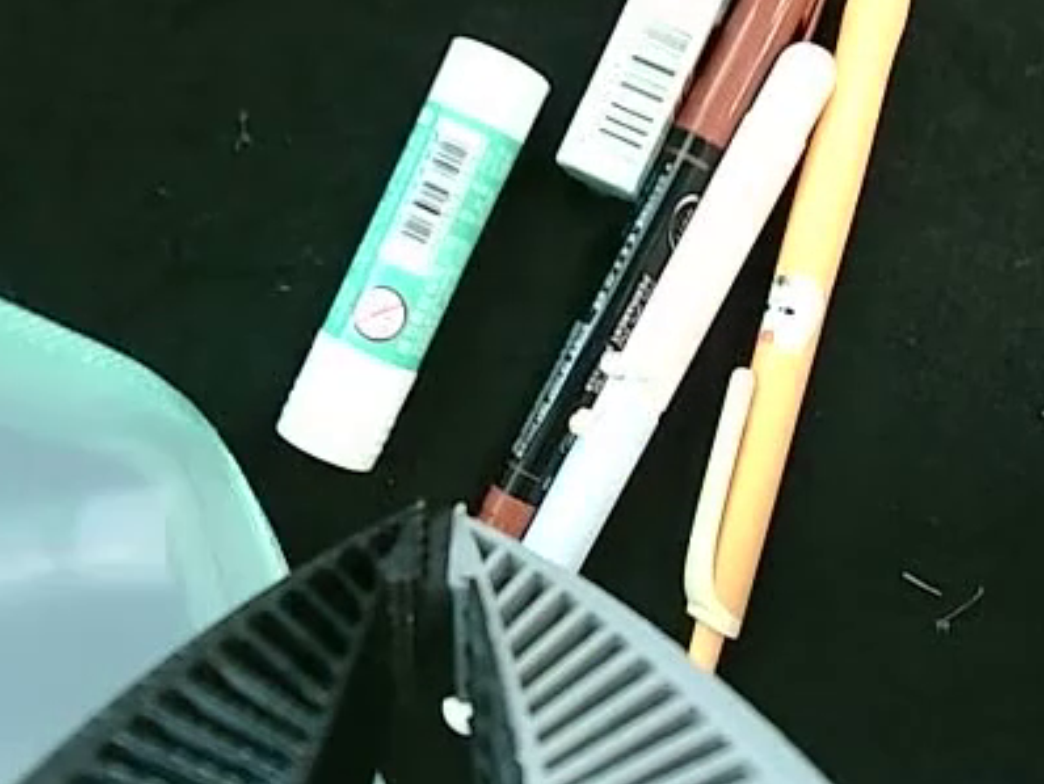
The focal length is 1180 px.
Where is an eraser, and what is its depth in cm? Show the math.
Location: (667, 24)
Edge pixels: (624, 8), (703, 44)
Span in the image = sqrt((703 - 624)**2 + (44 - 8)**2) = 87 px
Real span ~ 1.7 cm
Distance = focal length * real span / span in the image = 1180 * 1.7 / 87 = 23.1 cm
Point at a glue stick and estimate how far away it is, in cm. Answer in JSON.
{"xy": [413, 250], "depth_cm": 22.4}
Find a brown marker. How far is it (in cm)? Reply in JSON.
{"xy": [678, 184], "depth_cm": 22.5}
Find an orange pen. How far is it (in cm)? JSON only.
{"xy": [822, 239], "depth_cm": 22.1}
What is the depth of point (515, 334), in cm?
24.0
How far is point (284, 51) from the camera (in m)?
0.252
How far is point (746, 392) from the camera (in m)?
0.224
